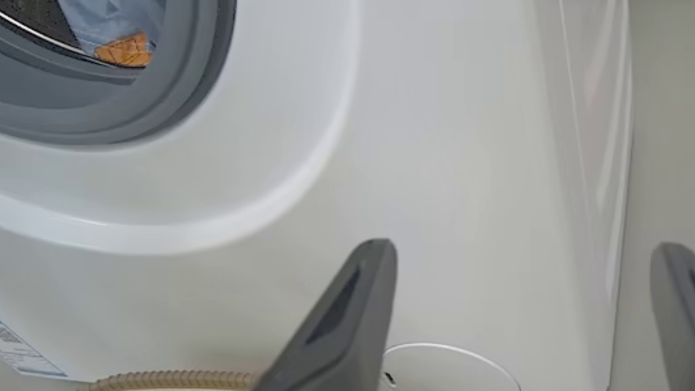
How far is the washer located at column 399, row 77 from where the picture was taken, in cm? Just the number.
27.8

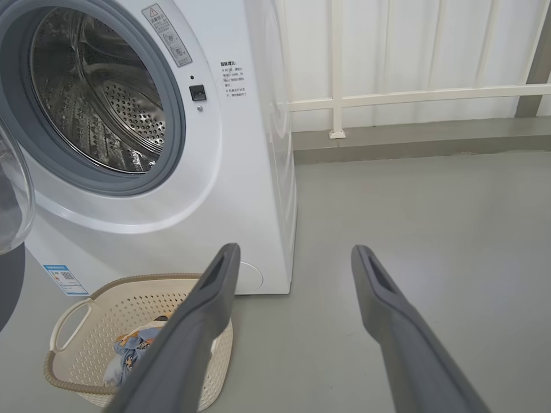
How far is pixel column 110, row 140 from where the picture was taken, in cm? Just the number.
60.9

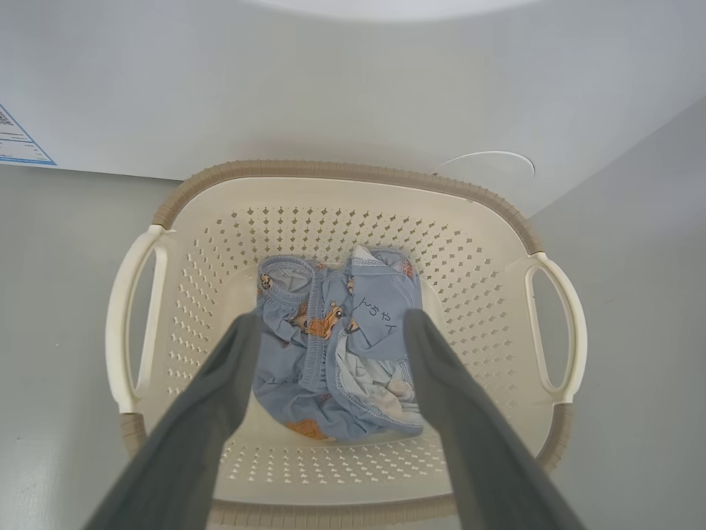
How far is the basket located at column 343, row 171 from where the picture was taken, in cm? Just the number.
27.1

